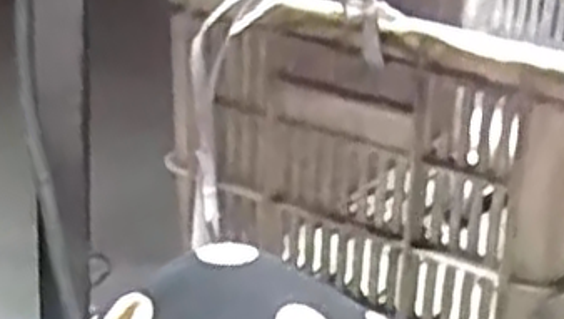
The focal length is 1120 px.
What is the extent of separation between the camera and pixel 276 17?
685 mm

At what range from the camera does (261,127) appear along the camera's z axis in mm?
748

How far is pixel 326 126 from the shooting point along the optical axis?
716 mm

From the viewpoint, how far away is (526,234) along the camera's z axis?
0.65 m

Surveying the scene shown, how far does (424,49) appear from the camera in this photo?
645mm

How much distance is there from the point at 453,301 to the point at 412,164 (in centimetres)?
9.6

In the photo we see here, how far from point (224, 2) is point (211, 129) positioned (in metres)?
0.10

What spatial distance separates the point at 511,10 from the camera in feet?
3.59

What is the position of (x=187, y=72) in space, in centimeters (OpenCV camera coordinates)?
(-6.2, -5.7, 74.5)

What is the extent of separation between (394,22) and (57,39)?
528 millimetres

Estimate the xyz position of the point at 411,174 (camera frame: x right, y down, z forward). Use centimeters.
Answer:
(7.9, 0.9, 68.4)

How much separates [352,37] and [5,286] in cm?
87.4

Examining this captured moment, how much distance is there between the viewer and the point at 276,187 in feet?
2.47

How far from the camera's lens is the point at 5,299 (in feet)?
4.67

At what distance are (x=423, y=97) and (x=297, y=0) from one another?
9.2 centimetres

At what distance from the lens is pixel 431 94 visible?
0.65m

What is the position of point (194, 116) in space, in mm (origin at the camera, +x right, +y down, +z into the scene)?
(-59, -29, 755)

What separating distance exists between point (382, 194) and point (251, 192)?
0.294 ft
